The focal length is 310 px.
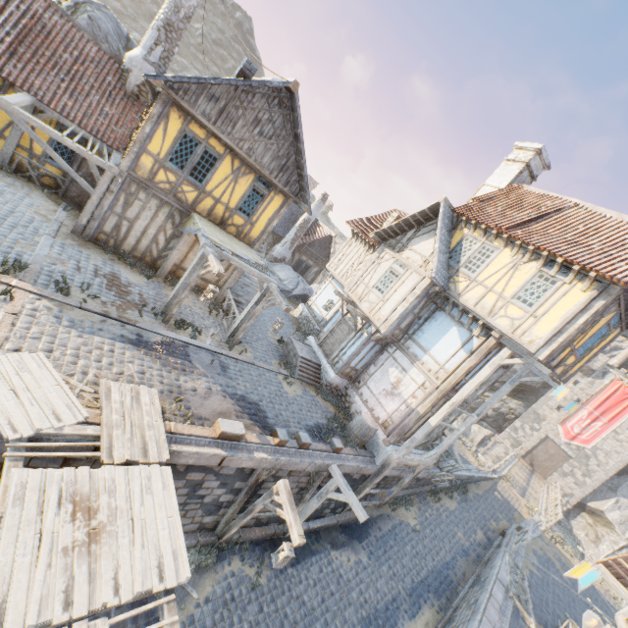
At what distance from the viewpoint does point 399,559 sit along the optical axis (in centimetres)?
1306

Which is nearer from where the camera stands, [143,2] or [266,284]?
[266,284]

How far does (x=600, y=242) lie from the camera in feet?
35.3

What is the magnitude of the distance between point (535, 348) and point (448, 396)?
423cm

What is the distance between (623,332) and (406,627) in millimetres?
13350

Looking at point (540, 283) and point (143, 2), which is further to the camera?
point (143, 2)

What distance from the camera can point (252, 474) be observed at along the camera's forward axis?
904 centimetres

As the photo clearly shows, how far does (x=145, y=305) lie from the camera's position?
10.6 m

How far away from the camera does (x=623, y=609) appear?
5.15 meters

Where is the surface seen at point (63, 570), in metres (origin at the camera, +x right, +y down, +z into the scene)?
(-3.28, 3.36, 4.11)

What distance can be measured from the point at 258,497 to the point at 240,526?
46.5 inches

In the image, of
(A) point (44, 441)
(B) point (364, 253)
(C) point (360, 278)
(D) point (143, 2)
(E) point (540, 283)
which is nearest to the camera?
(A) point (44, 441)

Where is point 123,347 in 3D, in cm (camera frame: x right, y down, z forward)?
(-514, 91, 845)

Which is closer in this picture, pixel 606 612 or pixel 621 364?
pixel 606 612

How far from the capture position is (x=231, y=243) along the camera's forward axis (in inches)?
473

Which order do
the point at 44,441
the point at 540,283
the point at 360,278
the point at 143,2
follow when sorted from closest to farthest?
the point at 44,441 → the point at 540,283 → the point at 360,278 → the point at 143,2

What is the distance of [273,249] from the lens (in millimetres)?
26641

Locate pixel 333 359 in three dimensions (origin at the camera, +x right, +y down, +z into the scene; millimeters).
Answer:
(930, 2218, 15266)

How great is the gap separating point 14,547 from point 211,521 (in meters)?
5.89

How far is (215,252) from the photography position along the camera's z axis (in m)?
10.5

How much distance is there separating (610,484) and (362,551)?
3797cm

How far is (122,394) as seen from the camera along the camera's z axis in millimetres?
6957

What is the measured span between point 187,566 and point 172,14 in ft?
59.5
